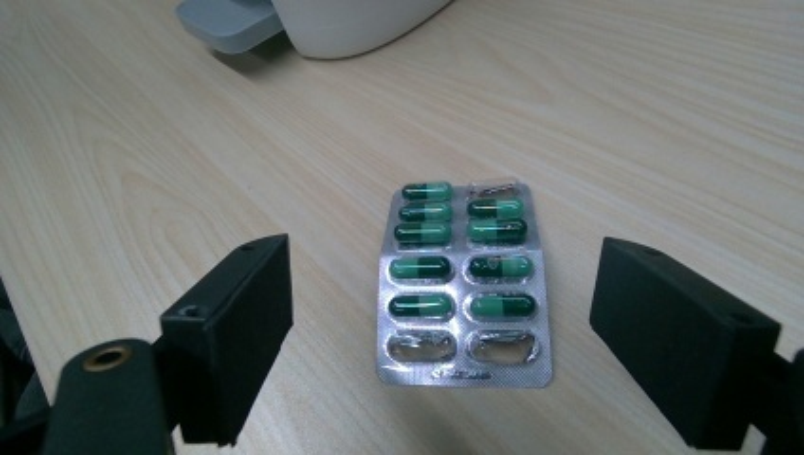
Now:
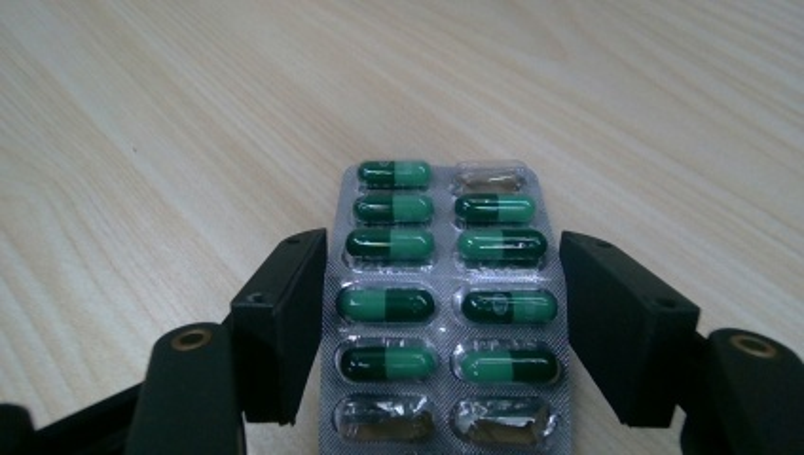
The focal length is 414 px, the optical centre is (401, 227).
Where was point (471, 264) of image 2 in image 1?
[477, 244]
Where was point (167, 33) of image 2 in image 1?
[269, 112]
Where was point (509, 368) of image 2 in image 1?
[500, 304]
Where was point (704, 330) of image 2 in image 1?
hidden
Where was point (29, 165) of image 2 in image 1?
[184, 202]
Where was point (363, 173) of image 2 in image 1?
[405, 192]
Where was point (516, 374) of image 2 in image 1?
[505, 308]
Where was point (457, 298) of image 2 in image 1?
[467, 264]
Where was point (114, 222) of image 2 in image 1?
[237, 233]
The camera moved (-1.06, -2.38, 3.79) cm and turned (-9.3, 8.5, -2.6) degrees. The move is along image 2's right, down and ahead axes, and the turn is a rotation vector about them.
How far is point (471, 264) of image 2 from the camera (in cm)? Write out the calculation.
In image 1: (477, 244)
Lens distortion: small
With the camera's turn undone = (477, 244) rotated by (9.3, -8.5, 2.6) degrees = (416, 179)
Disparity in y = 179 - 264 = -85 px
Pixels from centre = 179 - 227 = -48 px
Depth = (focal length * move down - pixels from centre * move ahead) / disparity = (414 * (-2.38) - (-48) * 3.79) / (-85) = (-985.32 - (-181.92)) / (-85) = -803.4 / (-85) = 9.5 cm
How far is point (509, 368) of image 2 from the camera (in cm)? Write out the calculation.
In image 1: (500, 304)
Lens distortion: small
With the camera's turn undone = (500, 304) rotated by (9.3, -8.5, 2.6) degrees = (434, 238)
Disparity in y = 238 - 368 = -130 px
Pixels from centre = 238 - 227 = 11 px
Depth = (focal length * move down - pixels from centre * move ahead) / disparity = (414 * (-2.38) - 11 * 3.79) / (-130) = (-985.32 - 41.69) / (-130) = -1027.01 / (-130) = 7.9 cm
